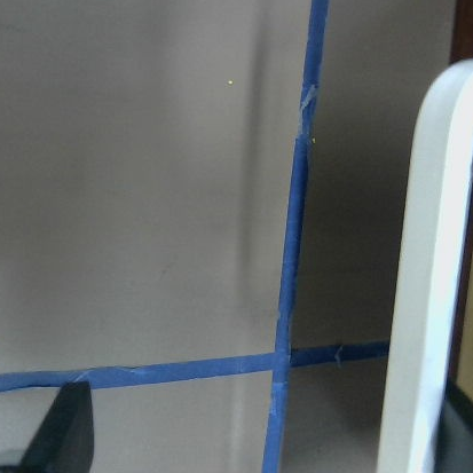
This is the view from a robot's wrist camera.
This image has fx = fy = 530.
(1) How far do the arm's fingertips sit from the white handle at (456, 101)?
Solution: The white handle at (456, 101) lies roughly 9.9 centimeters from the fingertips.
